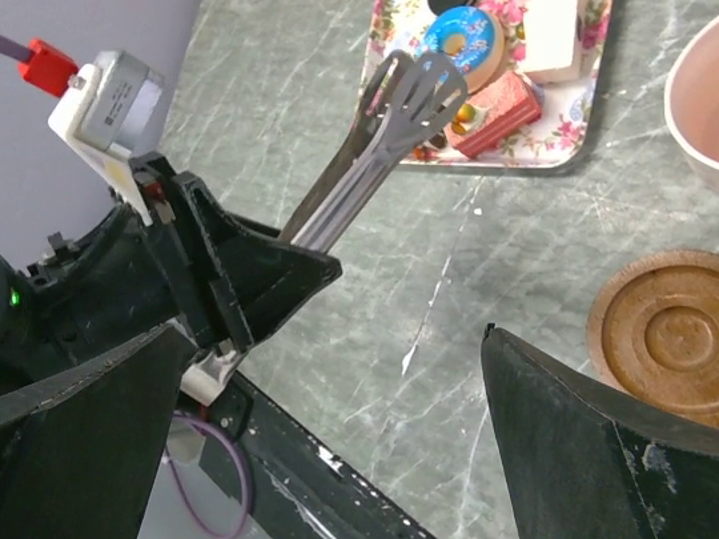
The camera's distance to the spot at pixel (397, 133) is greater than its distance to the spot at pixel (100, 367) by 8.2 inches.
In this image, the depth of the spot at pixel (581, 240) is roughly 14.7 inches.
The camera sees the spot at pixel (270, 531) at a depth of 20.7 inches.
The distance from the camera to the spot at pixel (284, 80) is 23.1 inches.
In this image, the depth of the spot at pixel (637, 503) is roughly 2.7 inches.
